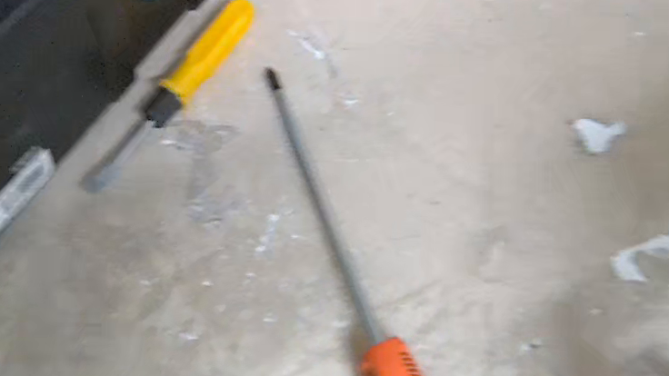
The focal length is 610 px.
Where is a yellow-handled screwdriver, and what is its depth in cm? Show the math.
Location: (230, 25)
Edges: (91, 192), (249, 2)
Span in the image = √((249 − 91)² + (192 − 2)²) = 247 px
Real span ≈ 12.6 cm
Distance = focal length × real span / span in the image = 610 × 12.6 / 247 = 31.1 cm
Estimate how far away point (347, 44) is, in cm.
35.9
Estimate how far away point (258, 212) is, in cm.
30.1
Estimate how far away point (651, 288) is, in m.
0.310
